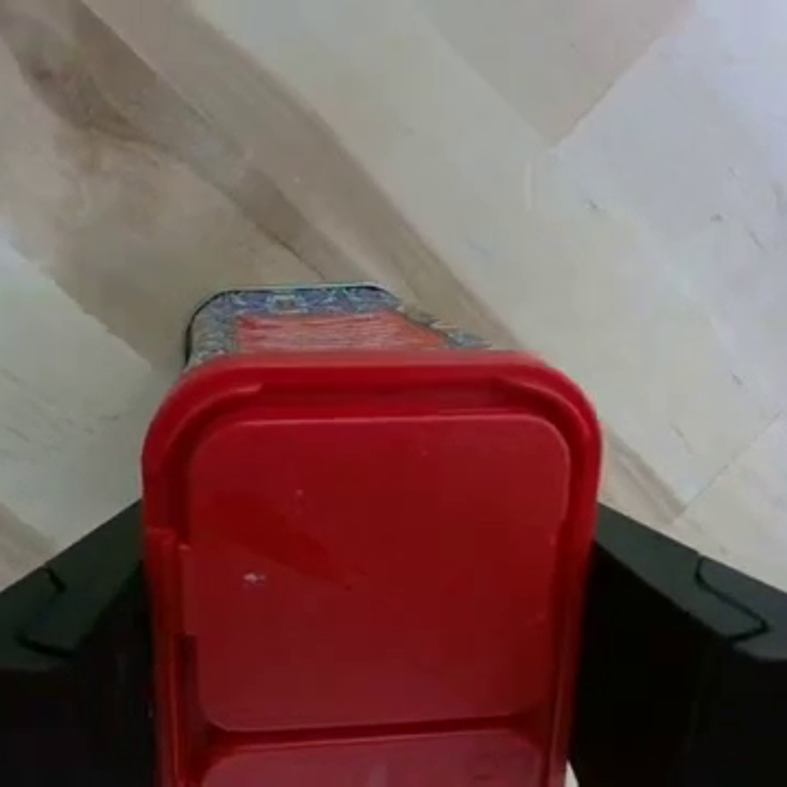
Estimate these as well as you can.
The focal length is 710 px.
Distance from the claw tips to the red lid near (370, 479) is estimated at 40 mm.
